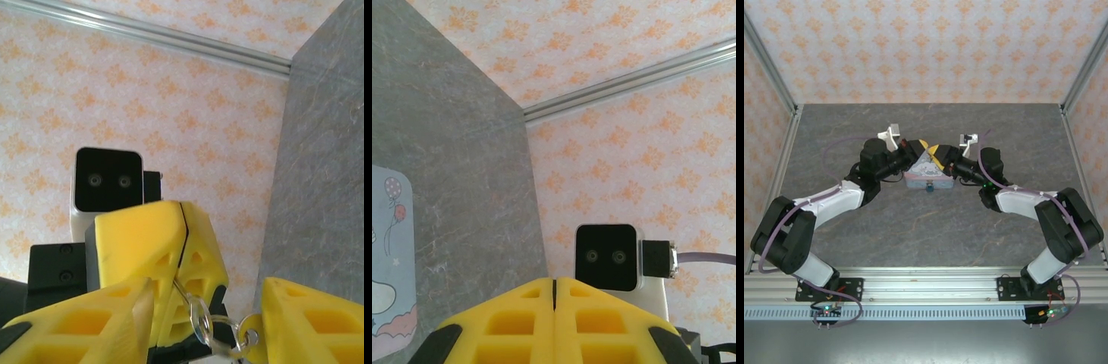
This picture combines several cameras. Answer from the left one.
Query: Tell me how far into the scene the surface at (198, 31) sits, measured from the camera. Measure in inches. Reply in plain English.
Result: About 27.4 in.
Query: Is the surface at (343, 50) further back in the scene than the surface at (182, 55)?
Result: No.
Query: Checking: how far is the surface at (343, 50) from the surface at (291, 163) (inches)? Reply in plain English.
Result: 8.4 in or so.
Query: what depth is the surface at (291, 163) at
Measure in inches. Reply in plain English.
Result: Approximately 22.2 in.
